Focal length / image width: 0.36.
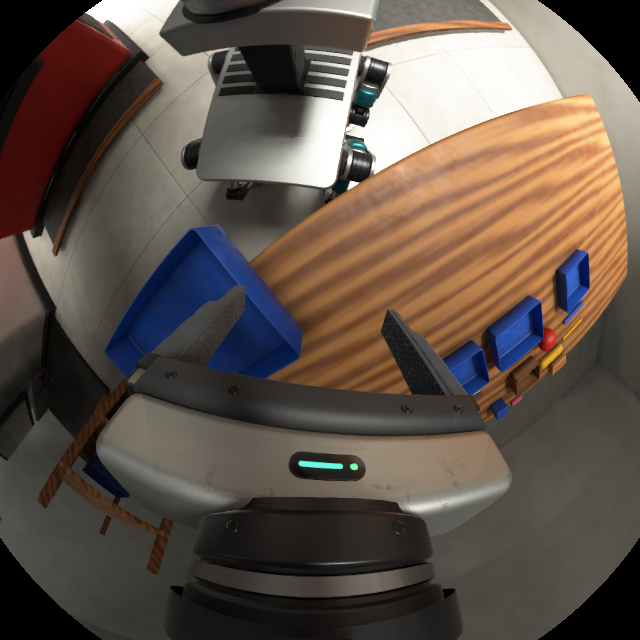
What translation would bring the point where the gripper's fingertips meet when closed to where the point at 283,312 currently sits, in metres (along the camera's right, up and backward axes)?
(-0.064, 0.005, -0.225)

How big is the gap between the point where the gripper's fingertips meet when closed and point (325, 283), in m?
0.24

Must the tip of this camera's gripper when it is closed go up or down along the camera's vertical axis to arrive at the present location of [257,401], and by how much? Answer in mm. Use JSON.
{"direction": "down", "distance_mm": 34}

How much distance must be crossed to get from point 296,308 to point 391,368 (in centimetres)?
26.5

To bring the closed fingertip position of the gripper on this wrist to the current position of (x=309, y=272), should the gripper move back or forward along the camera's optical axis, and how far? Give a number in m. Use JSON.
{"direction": "forward", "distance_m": 0.225}

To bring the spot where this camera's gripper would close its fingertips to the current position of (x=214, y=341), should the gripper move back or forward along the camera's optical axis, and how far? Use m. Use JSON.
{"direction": "back", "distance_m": 0.072}

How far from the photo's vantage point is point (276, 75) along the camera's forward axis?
292 millimetres

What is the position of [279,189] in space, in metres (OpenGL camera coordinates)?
(-0.196, 0.631, -0.996)

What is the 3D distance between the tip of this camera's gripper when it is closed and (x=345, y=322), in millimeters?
275

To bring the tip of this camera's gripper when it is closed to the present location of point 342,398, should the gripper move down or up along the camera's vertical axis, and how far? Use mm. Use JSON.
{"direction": "down", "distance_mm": 36}

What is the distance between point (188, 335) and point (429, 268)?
0.45 m

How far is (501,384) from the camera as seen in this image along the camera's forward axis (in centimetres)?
57.5

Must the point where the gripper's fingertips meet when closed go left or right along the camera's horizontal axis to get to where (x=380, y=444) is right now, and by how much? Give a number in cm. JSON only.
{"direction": "right", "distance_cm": 2.1}

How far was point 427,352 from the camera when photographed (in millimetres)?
139

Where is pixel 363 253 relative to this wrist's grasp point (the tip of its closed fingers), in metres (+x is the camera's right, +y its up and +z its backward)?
(0.085, 0.115, -0.210)

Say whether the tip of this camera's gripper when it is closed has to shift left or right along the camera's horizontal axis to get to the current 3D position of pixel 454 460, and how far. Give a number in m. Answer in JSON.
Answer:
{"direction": "right", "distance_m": 0.044}

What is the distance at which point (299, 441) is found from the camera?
55 millimetres

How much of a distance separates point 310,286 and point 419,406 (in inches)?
15.16

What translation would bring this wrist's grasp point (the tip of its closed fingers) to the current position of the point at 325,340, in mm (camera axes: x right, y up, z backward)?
(16, -53, -287)

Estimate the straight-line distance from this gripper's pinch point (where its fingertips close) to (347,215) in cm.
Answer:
25.9
